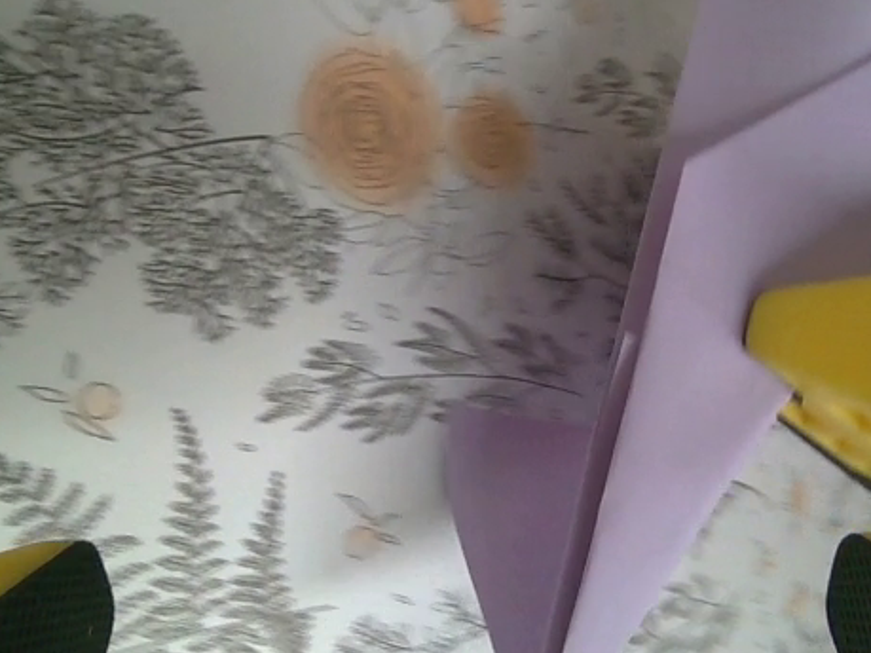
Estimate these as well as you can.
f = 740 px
1. how much further forward from the jaw tips to the paper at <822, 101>
Answer in inches. No need to be exact.
About 4 inches.
2. How far should you strafe to line up with the paper (inches)? No need to be exact.
About 3 inches right.
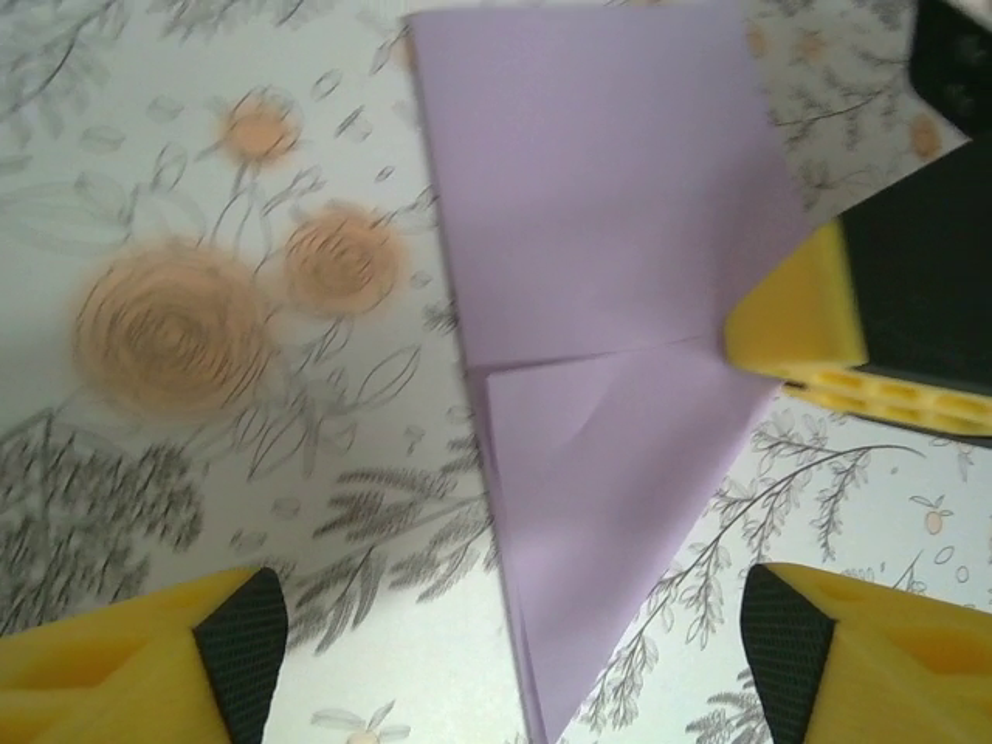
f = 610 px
3. how much further forward from the jaw tips to the paper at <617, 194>
Answer in inches. No need to be exact.
About 5 inches.
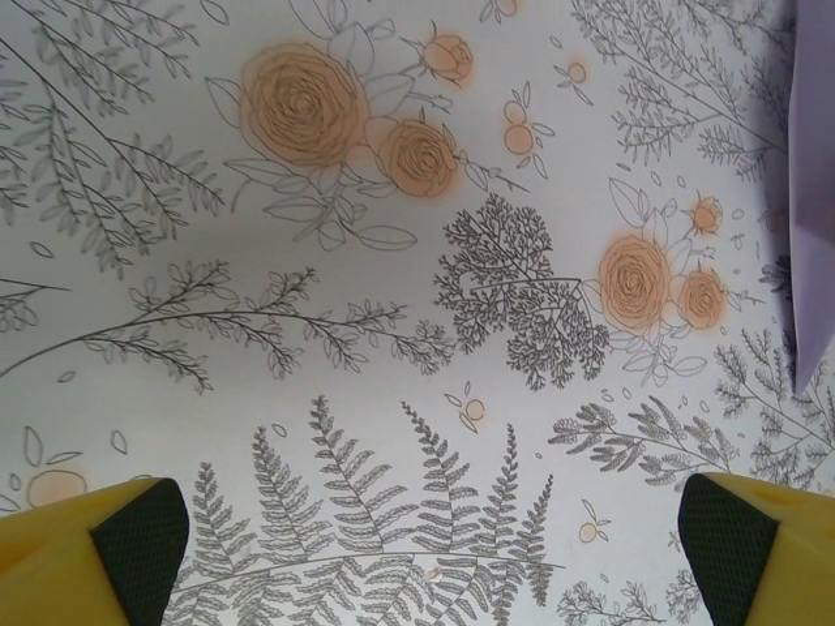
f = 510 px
4. how much further forward from the jaw tips to the orange flower at <303, 107>
Answer in inches. No need to be exact.
About 4 inches.
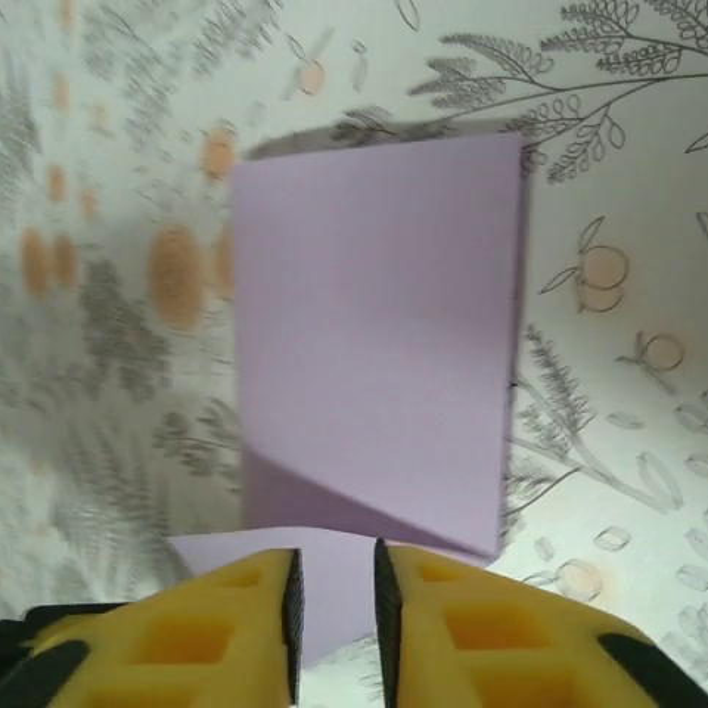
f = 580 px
5. how much further forward from the jaw tips to the orange flower at <176, 283>
Answer in inches. No need to be exact.
About 6 inches.
